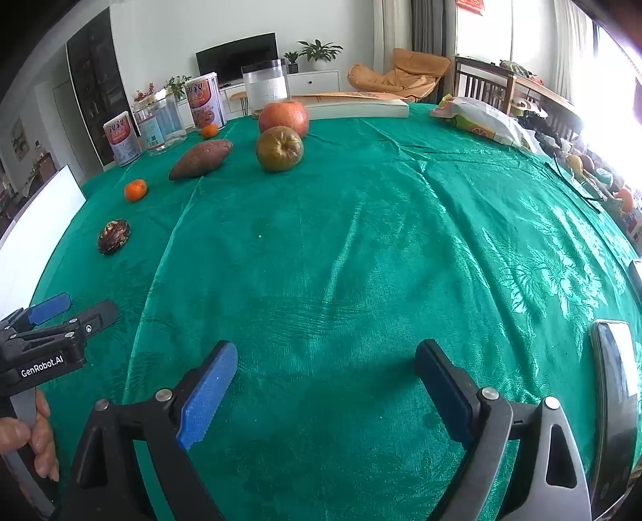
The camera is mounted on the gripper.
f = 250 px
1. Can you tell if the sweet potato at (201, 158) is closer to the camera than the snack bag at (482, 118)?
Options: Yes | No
Yes
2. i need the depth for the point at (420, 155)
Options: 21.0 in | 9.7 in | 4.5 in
9.7 in
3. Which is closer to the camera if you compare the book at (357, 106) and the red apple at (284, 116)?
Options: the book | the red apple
the red apple
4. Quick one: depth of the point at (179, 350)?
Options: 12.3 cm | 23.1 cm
12.3 cm
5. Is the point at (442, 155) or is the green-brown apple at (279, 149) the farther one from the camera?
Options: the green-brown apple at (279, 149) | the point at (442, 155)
the point at (442, 155)
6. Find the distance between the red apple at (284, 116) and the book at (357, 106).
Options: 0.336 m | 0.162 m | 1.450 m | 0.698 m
0.162 m
